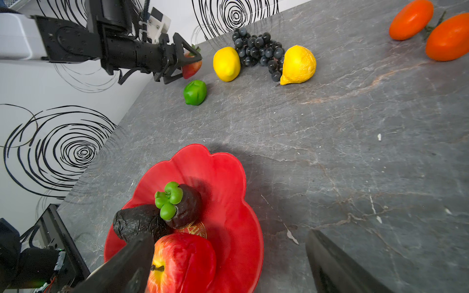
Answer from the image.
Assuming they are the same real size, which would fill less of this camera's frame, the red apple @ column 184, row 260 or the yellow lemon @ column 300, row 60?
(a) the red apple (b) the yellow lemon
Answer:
b
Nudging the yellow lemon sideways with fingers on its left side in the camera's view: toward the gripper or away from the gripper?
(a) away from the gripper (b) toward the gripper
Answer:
a
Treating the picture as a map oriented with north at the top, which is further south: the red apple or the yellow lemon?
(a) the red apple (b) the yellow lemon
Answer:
a
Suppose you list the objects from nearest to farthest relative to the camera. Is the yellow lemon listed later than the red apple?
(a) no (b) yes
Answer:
b
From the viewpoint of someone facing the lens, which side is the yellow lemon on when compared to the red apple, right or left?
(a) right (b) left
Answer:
b
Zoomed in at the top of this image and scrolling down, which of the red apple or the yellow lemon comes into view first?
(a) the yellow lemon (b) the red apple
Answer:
a
